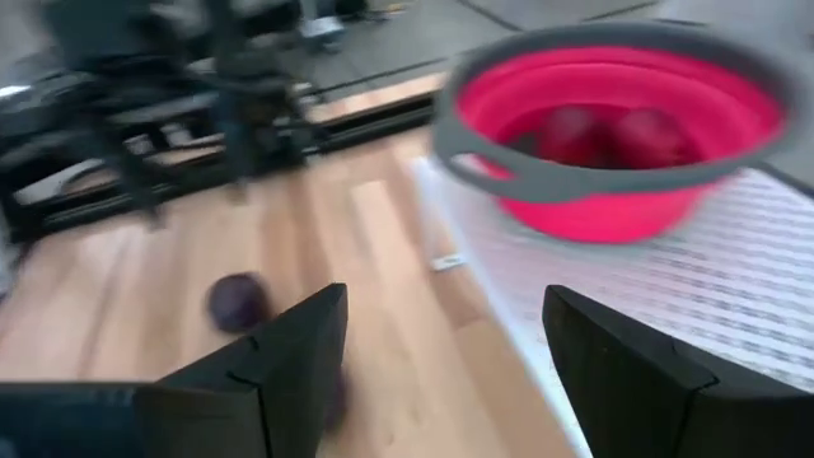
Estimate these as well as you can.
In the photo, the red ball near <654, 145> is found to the right of the gripper.
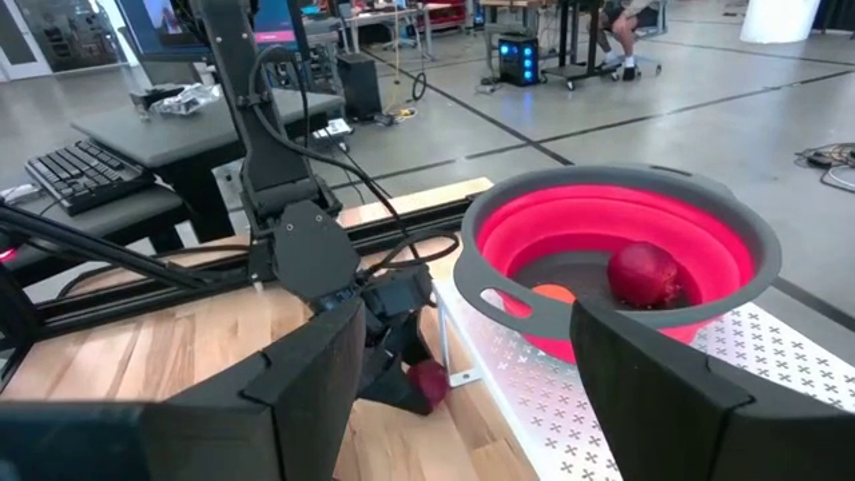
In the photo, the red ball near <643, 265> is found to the right of the gripper.
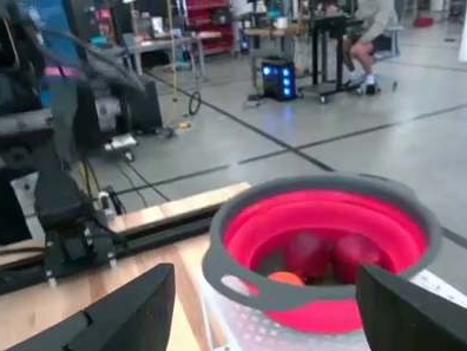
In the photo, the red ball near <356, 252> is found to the right of the gripper.
